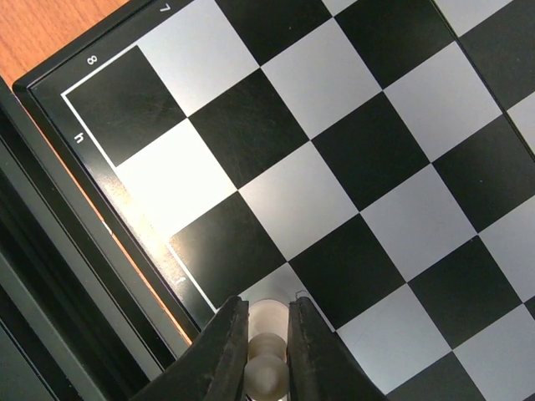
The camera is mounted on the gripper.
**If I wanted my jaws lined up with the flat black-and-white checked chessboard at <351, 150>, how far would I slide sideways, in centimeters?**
I'd say 2.8 cm right.

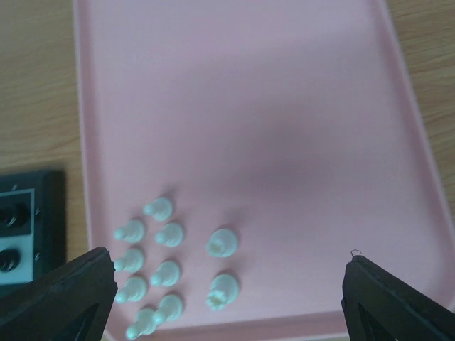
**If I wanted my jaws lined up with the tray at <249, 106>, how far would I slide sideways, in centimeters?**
I'd say 1.2 cm right.

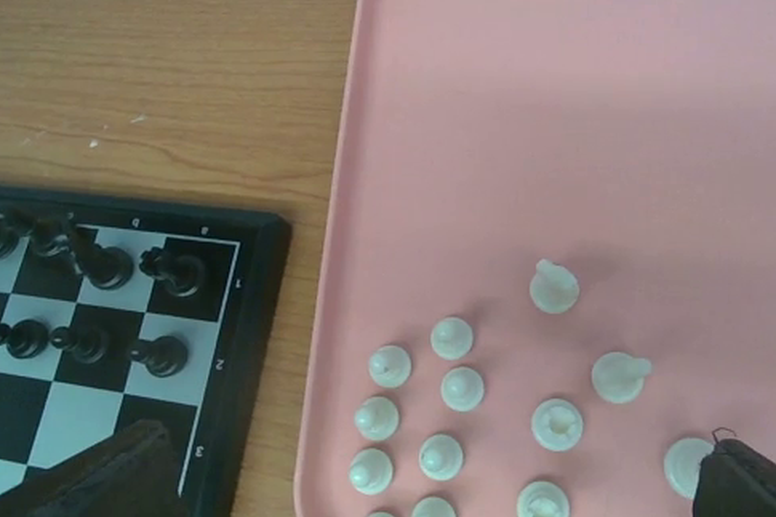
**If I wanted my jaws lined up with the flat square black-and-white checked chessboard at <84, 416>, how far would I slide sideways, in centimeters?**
I'd say 13.8 cm left.

